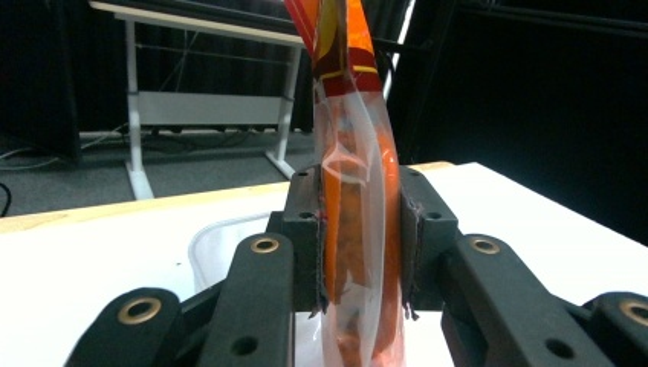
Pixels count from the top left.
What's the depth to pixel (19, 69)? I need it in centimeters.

122.8

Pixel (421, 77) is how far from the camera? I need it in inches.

58.7

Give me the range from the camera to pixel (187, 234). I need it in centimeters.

31.2

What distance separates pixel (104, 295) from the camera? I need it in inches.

9.4

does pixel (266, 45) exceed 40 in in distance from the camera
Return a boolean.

true

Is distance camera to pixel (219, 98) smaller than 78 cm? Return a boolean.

false

